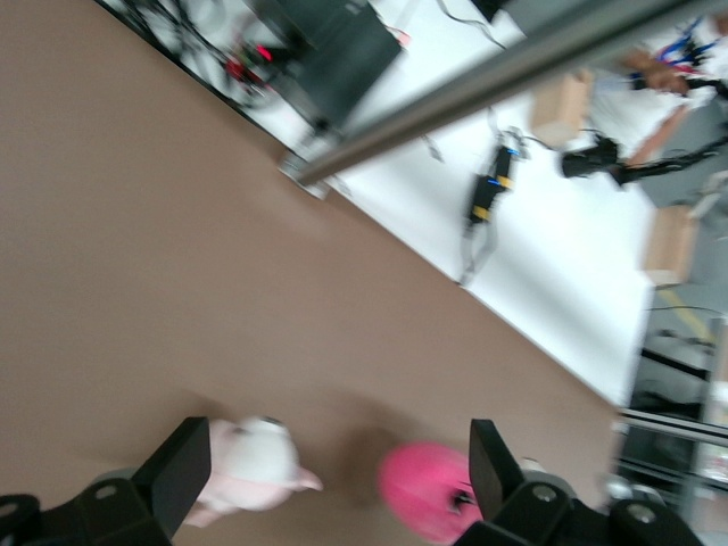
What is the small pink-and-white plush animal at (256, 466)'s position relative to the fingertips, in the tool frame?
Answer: Left by 0.123 m, down by 0.195 m, forward by 0.345 m
